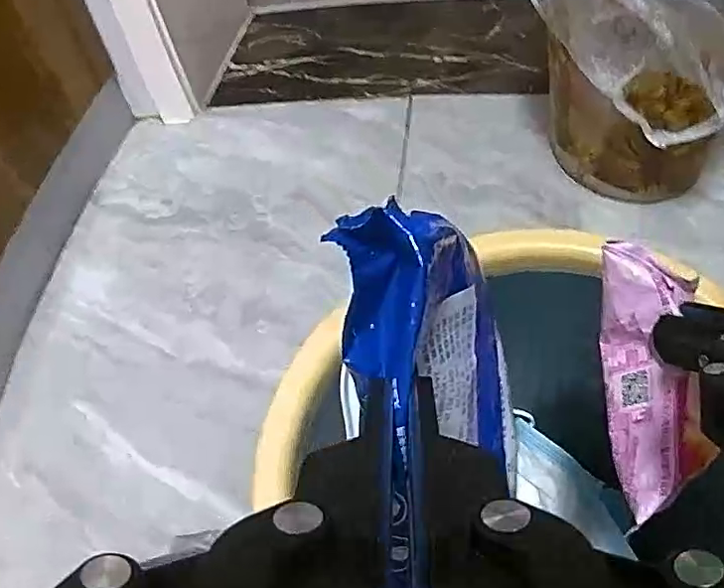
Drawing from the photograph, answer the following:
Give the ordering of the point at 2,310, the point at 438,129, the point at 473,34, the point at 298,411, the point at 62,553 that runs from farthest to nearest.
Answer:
1. the point at 473,34
2. the point at 438,129
3. the point at 2,310
4. the point at 62,553
5. the point at 298,411

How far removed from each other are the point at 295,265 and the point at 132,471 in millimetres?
286

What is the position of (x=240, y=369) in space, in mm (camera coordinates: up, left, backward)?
(-78, 124, -614)

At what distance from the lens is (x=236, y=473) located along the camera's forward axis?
0.55 meters

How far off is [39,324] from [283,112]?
0.45 metres

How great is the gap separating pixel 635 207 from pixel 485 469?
63.1 centimetres

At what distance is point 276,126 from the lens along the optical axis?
825 millimetres

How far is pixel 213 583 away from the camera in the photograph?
73 mm

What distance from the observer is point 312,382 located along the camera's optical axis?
0.936ft

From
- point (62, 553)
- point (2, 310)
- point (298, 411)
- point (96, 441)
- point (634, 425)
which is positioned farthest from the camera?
point (2, 310)

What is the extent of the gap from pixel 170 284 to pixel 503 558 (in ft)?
2.18

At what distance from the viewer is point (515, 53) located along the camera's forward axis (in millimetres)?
843

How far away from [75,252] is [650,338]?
0.73 metres

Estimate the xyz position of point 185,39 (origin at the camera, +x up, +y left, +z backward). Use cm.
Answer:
(36.8, 26.3, -81.5)

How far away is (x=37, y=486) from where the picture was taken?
0.57 m

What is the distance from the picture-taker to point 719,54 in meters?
0.43

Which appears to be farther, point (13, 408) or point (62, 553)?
point (13, 408)

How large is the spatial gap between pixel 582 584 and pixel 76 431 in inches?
25.13

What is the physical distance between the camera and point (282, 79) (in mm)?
894

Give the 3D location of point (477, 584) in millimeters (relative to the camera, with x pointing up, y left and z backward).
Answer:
(-40, -15, -77)

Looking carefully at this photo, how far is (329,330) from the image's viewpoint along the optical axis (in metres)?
0.30

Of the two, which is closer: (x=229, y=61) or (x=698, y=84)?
(x=698, y=84)

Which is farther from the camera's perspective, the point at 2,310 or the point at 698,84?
the point at 2,310
